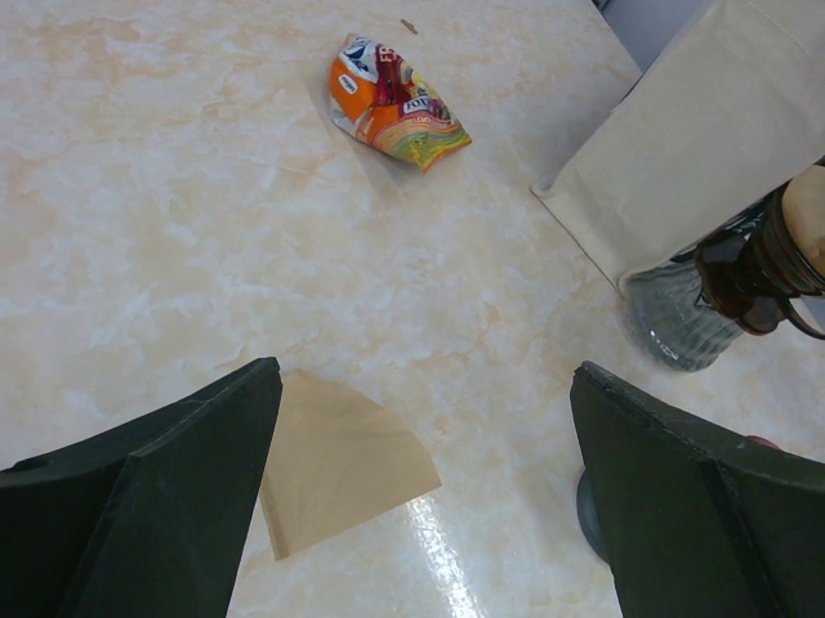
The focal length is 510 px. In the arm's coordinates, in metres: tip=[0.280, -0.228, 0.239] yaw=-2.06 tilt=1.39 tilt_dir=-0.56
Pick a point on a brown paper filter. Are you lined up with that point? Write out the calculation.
Brown paper filter: pixel (344, 462)
Going straight down, the gripper lands at: (310, 487)
Offset right in the picture ≈ 0.020 m
Offset up in the picture ≈ 0.016 m
Picture right, in the arm's axes = (cos(yaw), sin(yaw)) = (cos(-2.06), sin(-2.06)) = (-0.470, -0.883)
Picture up, in the arm's axes = (-sin(yaw), cos(yaw)) = (0.883, -0.470)
Move = offset right × picture right + offset up × picture up = 0.020 × (-0.470, -0.883) + 0.016 × (0.883, -0.470) = (0.005, -0.025) m
Target = tip + move = (0.280, -0.228) + (0.005, -0.025) = (0.285, -0.253) m
Distance to move = √(0.005² + (-0.025)²) = 0.025 m
Lined up (within 0.02 m)? 0.025 ≥ 0.02, so no
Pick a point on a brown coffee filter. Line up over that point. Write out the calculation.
Brown coffee filter: pixel (803, 200)
Going straight down, the gripper lands at: (310, 487)
Offset right in the picture ≈ 0.288 m
Offset up in the picture ≈ 0.178 m
Picture right, in the arm's axes = (cos(yaw), sin(yaw)) = (cos(-2.06), sin(-2.06)) = (-0.470, -0.883)
Picture up, in the arm's axes = (-sin(yaw), cos(yaw)) = (0.883, -0.470)
Move = offset right × picture right + offset up × picture up = 0.288 × (-0.470, -0.883) + 0.178 × (0.883, -0.470) = (0.022, -0.338) m
Target = tip + move = (0.280, -0.228) + (0.022, -0.338) = (0.302, -0.566) m
Distance to move = √(0.022² + (-0.338)²) = 0.339 m
Lined up already (within 0.02 m)? 0.339 ≥ 0.02, so no
